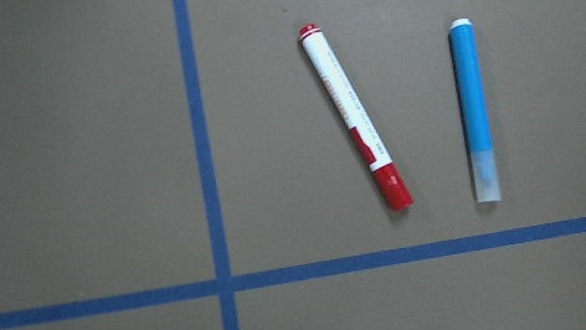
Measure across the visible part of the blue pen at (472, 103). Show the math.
Real size ≈ 12.9 cm
Endpoints: (459, 19), (489, 201)
Apparent size = √((489 − 459)² + (201 − 19)²) = 184 px
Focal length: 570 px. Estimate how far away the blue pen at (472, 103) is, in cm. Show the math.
Depth = focal length × real size / apparent size = 570 × 12.9 / 184 = 40.0 cm
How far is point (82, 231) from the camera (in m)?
0.366
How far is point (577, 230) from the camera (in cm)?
39.1
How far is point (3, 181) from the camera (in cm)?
36.9
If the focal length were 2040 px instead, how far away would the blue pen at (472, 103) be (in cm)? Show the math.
Depth = focal length × real size / apparent size = 2040 × 12.9 / 184 = 143.0 cm
